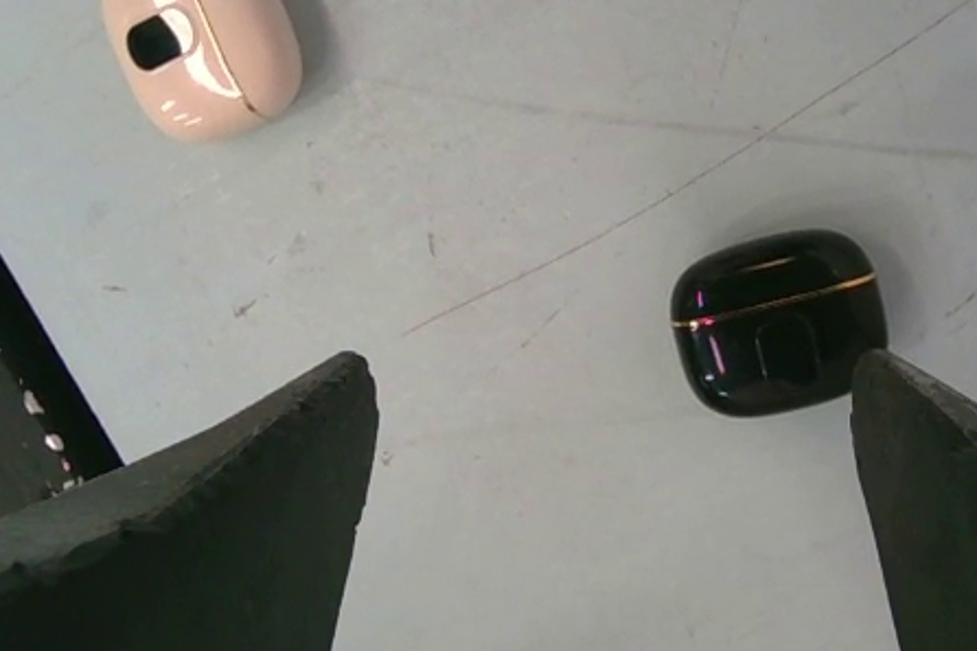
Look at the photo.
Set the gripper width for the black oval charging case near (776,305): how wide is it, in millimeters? roughly 52 mm
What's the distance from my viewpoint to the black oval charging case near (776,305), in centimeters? roughly 23.6 cm
